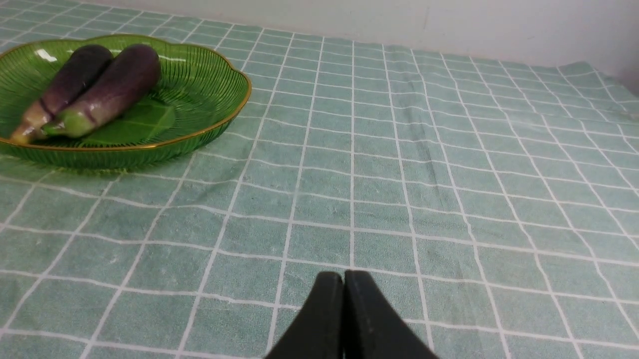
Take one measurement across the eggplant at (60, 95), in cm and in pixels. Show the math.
Physical span ≈ 2.6 cm
Endpoints: (48, 85), (70, 103)
Span in the image = √((70 - 48)² + (103 - 85)²) = 28 px
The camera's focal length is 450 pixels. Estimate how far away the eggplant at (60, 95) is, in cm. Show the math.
Depth = focal length × physical span / span in the image = 450 × 2.6 / 28 = 41.8 cm
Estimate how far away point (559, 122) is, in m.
0.572
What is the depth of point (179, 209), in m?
0.346
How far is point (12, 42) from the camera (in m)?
0.560
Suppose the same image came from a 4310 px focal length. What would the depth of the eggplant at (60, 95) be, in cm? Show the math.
Depth = focal length × physical span / span in the image = 4310 × 2.6 / 28 = 400.2 cm
